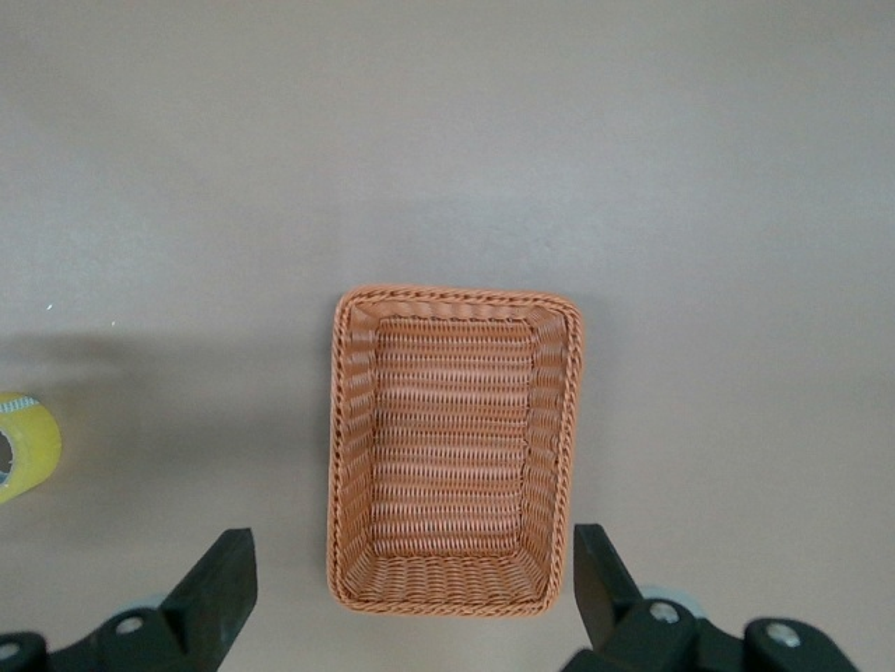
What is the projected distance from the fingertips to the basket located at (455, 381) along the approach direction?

0.424m from the fingertips.

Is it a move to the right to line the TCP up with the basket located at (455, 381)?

yes

